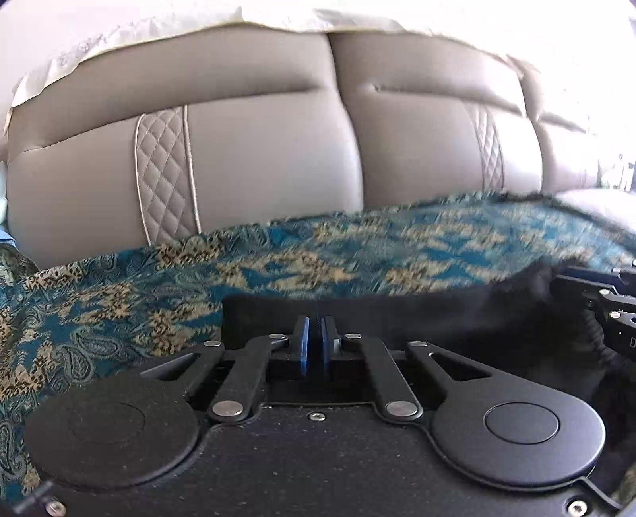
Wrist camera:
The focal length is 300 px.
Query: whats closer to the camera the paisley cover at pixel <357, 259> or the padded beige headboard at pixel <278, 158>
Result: paisley cover
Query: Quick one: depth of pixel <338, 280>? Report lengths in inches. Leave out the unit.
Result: 11.3
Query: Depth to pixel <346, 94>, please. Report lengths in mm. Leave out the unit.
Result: 518
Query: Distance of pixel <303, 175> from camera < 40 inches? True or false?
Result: true
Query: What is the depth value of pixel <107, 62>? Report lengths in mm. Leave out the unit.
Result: 335
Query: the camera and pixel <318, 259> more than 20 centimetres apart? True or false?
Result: true
